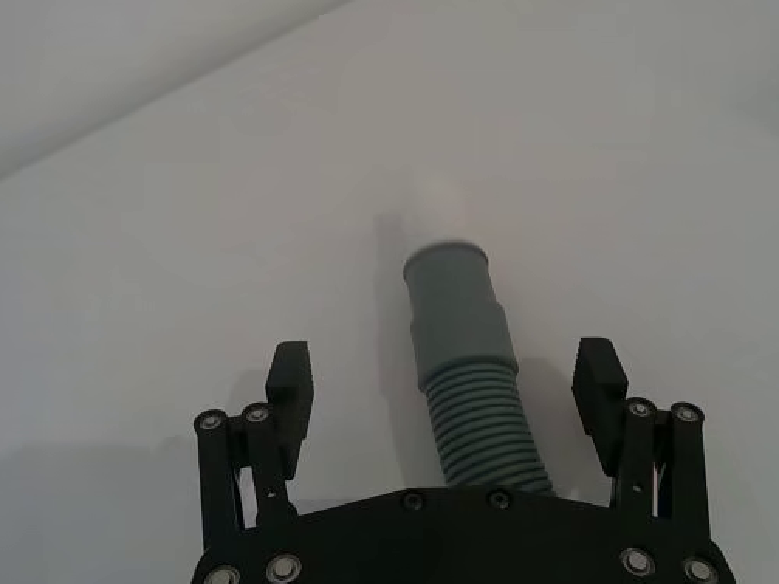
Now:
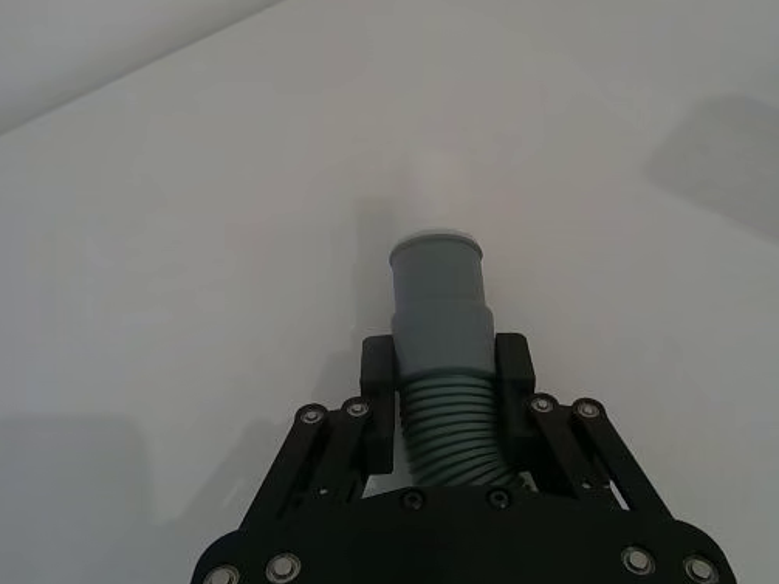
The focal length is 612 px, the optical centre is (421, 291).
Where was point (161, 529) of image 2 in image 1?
[177, 557]
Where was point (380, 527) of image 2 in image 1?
on the gripper
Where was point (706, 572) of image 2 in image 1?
on the gripper
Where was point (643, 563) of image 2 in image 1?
on the gripper
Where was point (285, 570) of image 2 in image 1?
on the gripper
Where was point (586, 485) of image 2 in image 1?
on the gripper
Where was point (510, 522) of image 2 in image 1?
on the gripper
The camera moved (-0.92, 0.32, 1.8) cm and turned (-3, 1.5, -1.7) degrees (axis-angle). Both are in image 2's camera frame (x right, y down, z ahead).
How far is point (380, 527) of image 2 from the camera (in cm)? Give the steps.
Same point in image 1: it moves with the camera, so can't triangulate
Depth: about 10.3 cm
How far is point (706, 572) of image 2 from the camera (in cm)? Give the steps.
Same point in image 1: it moves with the camera, so can't triangulate
Depth: about 9.6 cm
